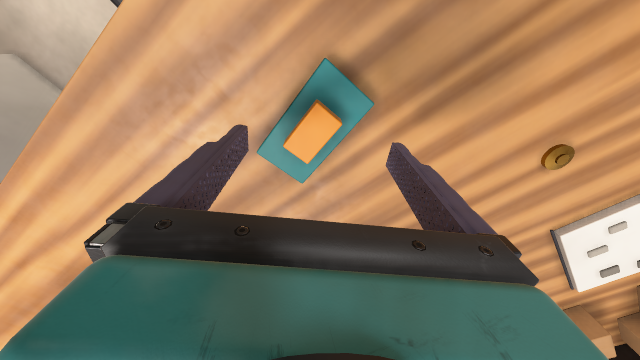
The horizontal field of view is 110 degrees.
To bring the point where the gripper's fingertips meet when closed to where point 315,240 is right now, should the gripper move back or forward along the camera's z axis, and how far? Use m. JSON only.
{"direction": "back", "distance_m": 0.134}

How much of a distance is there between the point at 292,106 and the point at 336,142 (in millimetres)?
64

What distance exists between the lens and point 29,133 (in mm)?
878

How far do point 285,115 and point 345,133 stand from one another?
0.070 m

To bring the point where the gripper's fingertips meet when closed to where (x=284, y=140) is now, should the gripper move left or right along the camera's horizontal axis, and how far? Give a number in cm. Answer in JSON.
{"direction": "left", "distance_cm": 4.1}

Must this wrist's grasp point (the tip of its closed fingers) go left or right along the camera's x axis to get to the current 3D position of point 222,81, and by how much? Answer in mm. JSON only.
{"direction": "left", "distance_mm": 106}

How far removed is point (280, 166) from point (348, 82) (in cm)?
12.3

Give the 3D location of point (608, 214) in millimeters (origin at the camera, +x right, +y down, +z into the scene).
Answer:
(422, 50, 329)

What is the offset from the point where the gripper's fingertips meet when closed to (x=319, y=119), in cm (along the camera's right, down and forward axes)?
(0.0, -3.1, 2.3)

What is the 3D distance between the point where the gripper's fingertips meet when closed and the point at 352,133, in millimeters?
85

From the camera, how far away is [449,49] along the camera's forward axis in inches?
9.14

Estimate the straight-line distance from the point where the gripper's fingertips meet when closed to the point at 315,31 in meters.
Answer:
0.118

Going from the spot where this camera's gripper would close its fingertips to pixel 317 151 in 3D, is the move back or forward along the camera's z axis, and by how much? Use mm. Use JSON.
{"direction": "forward", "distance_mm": 41}

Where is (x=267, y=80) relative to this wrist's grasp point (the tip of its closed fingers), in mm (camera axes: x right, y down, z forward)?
(-57, -78, 39)

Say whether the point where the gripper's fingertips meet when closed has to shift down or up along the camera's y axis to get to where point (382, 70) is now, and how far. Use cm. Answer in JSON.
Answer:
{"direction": "up", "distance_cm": 8.7}

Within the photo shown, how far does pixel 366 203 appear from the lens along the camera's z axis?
1.080 ft

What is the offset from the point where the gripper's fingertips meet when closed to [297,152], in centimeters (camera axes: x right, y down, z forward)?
(-2.5, 0.1, 4.1)

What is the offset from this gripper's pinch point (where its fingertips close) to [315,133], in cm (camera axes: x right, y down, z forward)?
(-0.5, -1.8, 3.0)

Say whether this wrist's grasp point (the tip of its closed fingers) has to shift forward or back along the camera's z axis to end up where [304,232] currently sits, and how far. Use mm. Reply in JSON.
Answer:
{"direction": "back", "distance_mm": 131}

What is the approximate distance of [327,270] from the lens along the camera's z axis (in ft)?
0.208
